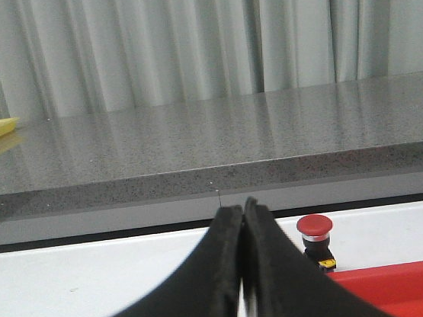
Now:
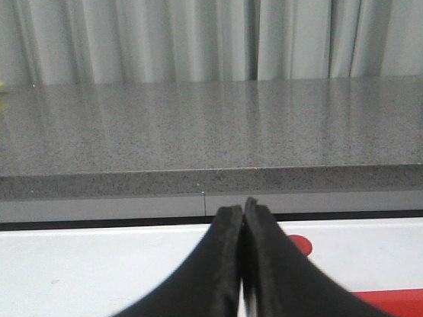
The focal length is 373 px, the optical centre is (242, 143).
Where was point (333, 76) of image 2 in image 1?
[340, 80]
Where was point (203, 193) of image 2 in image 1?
[217, 191]
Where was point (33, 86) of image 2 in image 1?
[48, 120]
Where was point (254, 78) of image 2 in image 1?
[261, 91]
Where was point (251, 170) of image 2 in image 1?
[263, 162]
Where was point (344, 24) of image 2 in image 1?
[345, 29]
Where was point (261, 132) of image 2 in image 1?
[272, 131]
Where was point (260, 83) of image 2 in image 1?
[267, 93]
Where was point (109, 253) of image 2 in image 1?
[127, 259]
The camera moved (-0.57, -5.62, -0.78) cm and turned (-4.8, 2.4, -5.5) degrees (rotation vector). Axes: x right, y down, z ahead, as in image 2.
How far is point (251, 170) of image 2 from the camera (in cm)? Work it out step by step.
Same point in image 1: (263, 162)
Lens distortion: small
Corrected for the turn = (263, 162) rotated by (4.8, -2.4, 5.5) degrees = (247, 132)
Disparity in y = 132 - 170 = -38 px
Pixels from centre = 132 - 143 = -11 px
Depth = (focal length * move down - pixels from centre * move ahead) / disparity = (373 * (-5.62) - (-11) * (-0.78)) / (-38) = (-2096.26 - 8.58) / (-38) = -2104.84 / (-38) = 55.4 cm
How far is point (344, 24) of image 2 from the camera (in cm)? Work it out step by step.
Same point in image 1: (345, 29)
Lens distortion: small
Corrected for the turn = (345, 29) rotated by (4.8, -2.4, 5.5) degrees = (343, 5)
Disparity in y = 5 - 24 = -19 px
Pixels from centre = 5 - 143 = -138 px
Depth = (focal length * move down - pixels from centre * move ahead) / disparity = (373 * (-5.62) - (-138) * (-0.78)) / (-19) = (-2096.26 - 107.64) / (-19) = -2203.9 / (-19) = 116.0 cm
